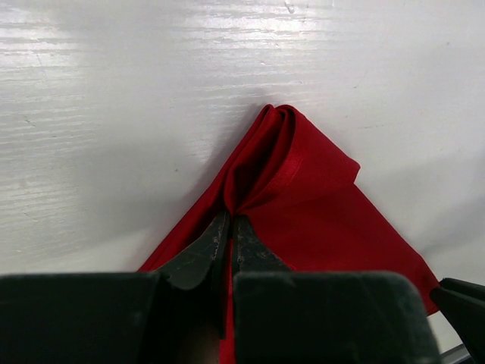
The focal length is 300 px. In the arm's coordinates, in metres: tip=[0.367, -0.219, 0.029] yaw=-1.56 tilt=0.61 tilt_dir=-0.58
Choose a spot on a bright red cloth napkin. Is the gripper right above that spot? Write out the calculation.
Bright red cloth napkin: at (286, 177)
Spot straight below the gripper: (222, 203)
Error right in the image ≈ 0.027 m
Error up in the image ≈ 0.020 m
Image right, in the arm's axes = (cos(yaw), sin(yaw)) = (cos(-1.56), sin(-1.56)) = (0.011, -1.000)
Image up, in the arm's axes = (-sin(yaw), cos(yaw)) = (1.000, 0.011)
Move = error right × image right + error up × image up = 0.027 × (0.011, -1.000) + 0.020 × (1.000, 0.011) = (0.020, -0.027) m
Goal = tip + move = (0.367, -0.219) + (0.020, -0.027) = (0.387, -0.246) m
Length of the move = √(0.020² + (-0.027)²) = 0.034 m
Lined up (within 0.02 m)? 0.034 ≥ 0.02, so no
